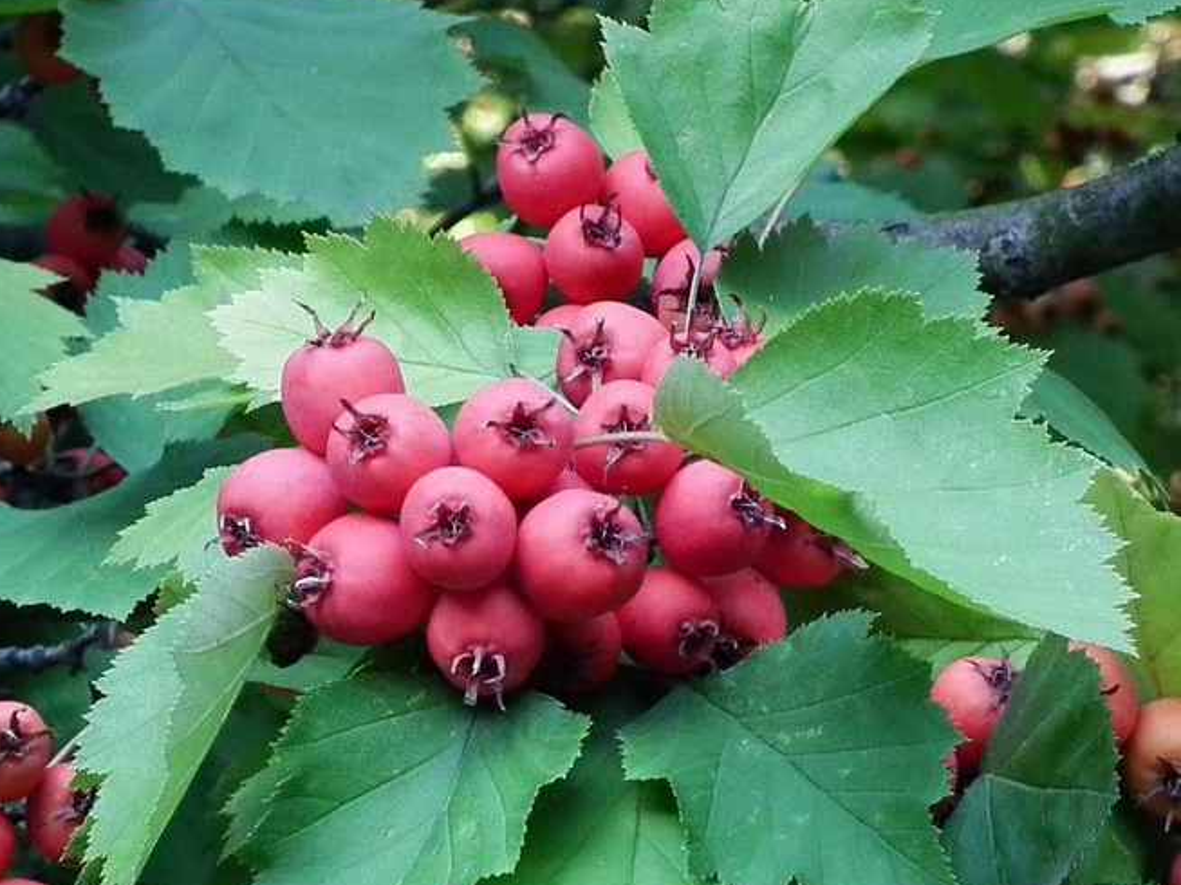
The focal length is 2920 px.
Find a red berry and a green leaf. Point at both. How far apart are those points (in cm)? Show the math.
Red berry: pixel (333, 380), depth ~ 38.6 cm
Green leaf: pixel (914, 457), depth ~ 37.8 cm
Gap across the image ~ 7.7 cm
Depth gap = 38.6 - 37.8 = 0.8 cm
Total distance = sqrt(gap across the image**2 + depth gap**2) = sqrt(7.7**2 + 0.8**2) = 7.7 cm
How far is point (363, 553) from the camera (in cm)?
37.7
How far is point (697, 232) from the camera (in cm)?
43.4
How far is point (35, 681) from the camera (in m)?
0.50
